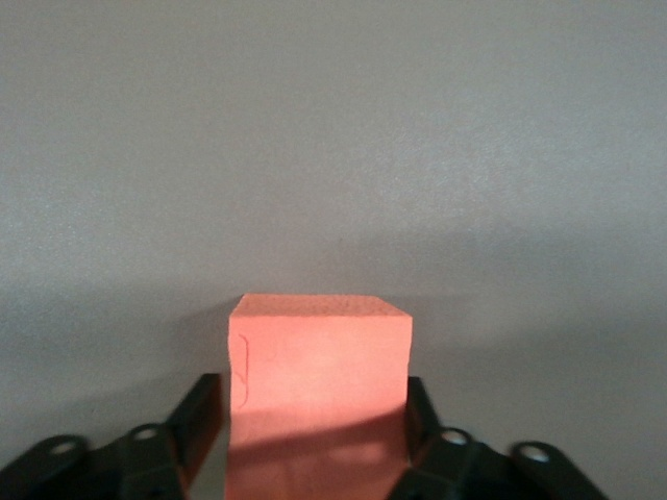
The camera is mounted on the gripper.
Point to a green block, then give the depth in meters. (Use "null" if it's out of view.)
null
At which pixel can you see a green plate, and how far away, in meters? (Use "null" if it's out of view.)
null
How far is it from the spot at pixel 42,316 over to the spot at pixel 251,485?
0.115 metres
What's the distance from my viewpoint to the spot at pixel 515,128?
0.193 metres
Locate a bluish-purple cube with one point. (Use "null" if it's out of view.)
null
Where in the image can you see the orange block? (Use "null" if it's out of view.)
317,385
